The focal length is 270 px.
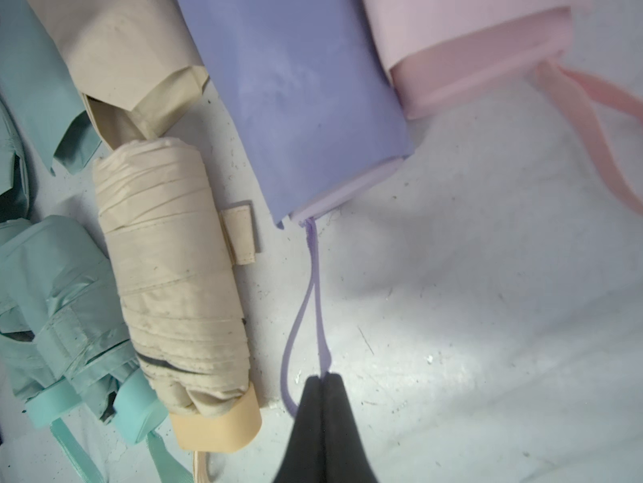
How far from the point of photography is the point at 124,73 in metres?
0.139

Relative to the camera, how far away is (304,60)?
0.094m

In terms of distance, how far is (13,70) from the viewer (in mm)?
189

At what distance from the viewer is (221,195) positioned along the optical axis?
163mm

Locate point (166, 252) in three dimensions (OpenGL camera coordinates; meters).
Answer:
(-0.073, -0.005, -0.128)

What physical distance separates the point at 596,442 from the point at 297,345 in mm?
131

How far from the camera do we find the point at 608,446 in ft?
0.341

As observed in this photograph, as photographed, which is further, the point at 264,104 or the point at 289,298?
the point at 289,298

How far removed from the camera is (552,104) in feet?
0.325

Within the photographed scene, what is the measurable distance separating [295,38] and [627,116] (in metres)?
0.117

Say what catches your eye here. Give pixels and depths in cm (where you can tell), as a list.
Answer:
- filled pink sleeve [463, 37]
- bulging lavender sleeve [295, 95]: 9.7 cm
- bare pale yellow umbrella [174, 292]: 13.0 cm
- crumpled yellow sleeve [129, 49]: 13.8 cm

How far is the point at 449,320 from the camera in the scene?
4.78 inches

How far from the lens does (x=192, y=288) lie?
132 mm

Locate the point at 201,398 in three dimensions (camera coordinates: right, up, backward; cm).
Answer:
(-6.1, -7.4, -13.9)

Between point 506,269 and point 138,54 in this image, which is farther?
point 138,54

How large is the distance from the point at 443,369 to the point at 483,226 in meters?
0.063

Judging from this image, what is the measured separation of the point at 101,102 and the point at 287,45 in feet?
0.453

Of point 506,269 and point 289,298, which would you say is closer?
point 506,269
